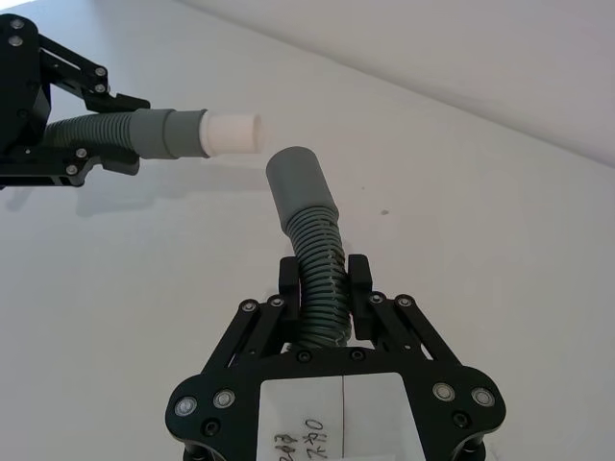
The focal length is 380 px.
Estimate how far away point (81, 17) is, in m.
0.45
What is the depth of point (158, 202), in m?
0.28
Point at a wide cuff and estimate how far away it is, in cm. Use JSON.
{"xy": [301, 186], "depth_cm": 17.3}
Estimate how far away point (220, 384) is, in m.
0.11
